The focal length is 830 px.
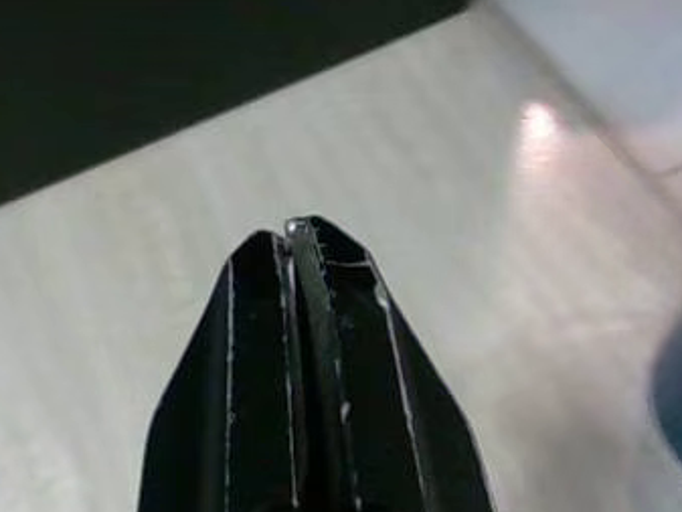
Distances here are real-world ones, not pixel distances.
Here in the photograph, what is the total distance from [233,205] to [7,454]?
0.356 meters

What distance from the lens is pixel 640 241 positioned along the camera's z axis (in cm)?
94.1

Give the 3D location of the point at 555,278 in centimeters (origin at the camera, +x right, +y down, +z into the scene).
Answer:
(22.5, 2.1, 91.4)

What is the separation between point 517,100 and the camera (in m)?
1.019

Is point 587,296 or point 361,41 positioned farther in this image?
point 361,41

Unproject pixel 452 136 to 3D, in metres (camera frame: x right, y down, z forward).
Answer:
(0.131, -0.143, 0.988)

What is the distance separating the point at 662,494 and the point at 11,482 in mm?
611

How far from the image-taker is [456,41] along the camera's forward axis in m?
1.057

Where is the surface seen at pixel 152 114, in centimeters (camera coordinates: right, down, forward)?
(-22.0, -16.5, 92.8)

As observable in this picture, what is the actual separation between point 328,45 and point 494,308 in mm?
374

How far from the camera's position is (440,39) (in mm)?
1059

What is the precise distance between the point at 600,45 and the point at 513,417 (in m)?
0.512

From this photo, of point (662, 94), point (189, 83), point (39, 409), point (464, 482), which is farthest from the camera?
point (662, 94)

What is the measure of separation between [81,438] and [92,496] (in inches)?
2.27

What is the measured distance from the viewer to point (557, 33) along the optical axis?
1.078m

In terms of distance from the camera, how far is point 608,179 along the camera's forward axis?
3.198 ft

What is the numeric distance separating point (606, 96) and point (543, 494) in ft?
1.615

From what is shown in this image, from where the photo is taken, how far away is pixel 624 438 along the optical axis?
0.840 meters

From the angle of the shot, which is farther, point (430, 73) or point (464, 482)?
point (430, 73)

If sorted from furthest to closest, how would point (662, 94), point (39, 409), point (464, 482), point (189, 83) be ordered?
point (662, 94) → point (189, 83) → point (39, 409) → point (464, 482)

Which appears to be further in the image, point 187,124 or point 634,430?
point 187,124

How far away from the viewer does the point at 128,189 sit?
3.077ft

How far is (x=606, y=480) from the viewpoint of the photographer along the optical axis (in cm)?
82.0
